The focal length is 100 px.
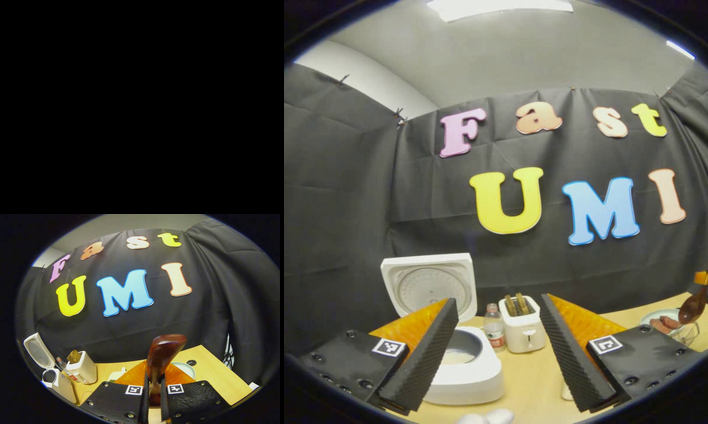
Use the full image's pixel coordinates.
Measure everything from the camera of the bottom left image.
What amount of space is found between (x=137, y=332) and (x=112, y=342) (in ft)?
0.629

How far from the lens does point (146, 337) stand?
0.602 m

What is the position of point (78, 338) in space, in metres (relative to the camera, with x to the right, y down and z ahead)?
(-0.478, 0.158, 0.596)

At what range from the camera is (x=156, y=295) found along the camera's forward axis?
1.898ft

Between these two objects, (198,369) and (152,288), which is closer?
(198,369)

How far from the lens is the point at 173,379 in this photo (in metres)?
0.077

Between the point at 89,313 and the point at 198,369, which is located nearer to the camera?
the point at 198,369

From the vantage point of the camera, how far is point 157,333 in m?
0.597

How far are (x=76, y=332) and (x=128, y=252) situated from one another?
79.0 cm

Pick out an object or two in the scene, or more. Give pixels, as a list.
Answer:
- wooden spoon (165,354)

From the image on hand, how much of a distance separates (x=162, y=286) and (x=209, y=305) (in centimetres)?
37.6

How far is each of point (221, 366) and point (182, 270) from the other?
726 millimetres

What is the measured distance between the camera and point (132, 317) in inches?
23.26

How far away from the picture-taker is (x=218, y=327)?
19.74 inches

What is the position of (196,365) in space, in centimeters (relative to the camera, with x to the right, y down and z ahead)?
(26.2, 25.6, 34.5)

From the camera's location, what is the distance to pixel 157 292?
576 mm

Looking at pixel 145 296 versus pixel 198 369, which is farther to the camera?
pixel 145 296

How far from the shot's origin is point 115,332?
601 millimetres
